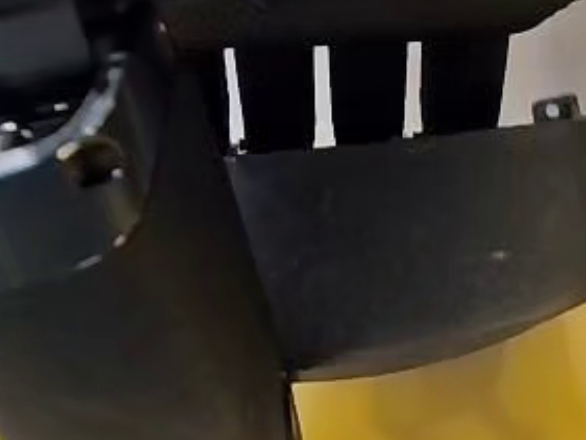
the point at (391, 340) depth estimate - 8.6 cm.
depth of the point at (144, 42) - 5.6 cm.
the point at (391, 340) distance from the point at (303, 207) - 2.2 cm.
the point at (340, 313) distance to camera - 8.4 cm.
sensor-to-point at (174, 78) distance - 5.9 cm.
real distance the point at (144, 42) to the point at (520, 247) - 6.2 cm.
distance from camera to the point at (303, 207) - 8.2 cm.
